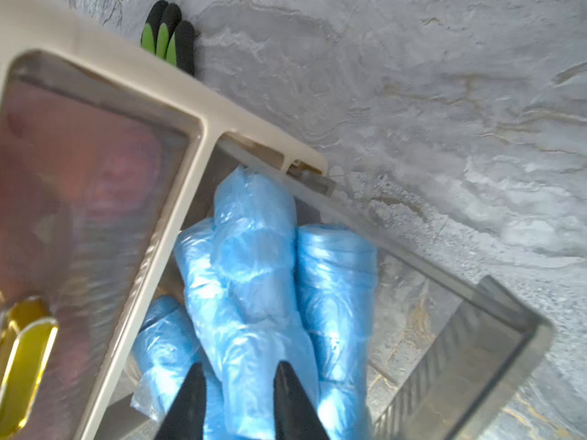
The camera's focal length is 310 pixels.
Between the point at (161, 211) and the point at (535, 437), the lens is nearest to the point at (161, 211).
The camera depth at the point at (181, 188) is 11.9 cm.
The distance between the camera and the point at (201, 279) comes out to 14.5 cm.
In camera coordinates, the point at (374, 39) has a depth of 24.9 cm.
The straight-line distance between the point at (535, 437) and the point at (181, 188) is 24.8 cm.
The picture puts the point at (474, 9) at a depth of 22.5 cm.
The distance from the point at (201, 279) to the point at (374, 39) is 21.8 cm.
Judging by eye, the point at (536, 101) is 21.4 cm from the camera.
